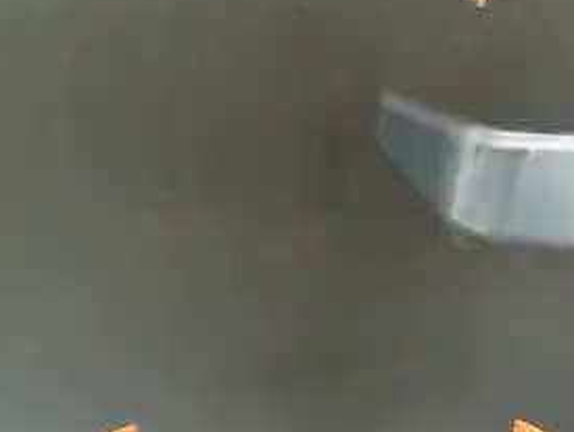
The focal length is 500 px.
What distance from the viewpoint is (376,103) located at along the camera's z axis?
0.580 ft

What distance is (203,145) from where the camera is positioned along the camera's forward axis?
189mm

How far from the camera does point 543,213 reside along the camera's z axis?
4.46 inches

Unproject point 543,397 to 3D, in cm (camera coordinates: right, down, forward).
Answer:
(12.3, 8.6, 22.1)

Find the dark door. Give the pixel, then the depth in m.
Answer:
(207,220), 0.201 m

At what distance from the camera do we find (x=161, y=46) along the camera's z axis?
178 mm

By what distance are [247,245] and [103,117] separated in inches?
2.67

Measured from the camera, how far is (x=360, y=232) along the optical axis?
196mm

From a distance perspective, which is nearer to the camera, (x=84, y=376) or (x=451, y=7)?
(x=451, y=7)

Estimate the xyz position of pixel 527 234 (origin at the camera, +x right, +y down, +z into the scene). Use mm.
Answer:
(56, 5, 116)

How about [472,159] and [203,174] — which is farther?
[203,174]

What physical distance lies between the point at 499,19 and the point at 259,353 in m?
0.16

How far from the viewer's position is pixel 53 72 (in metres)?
0.18

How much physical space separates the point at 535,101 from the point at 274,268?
0.363 feet

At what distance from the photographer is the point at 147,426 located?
0.841ft

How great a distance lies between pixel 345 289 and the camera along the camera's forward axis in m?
0.21

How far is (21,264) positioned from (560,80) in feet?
0.71
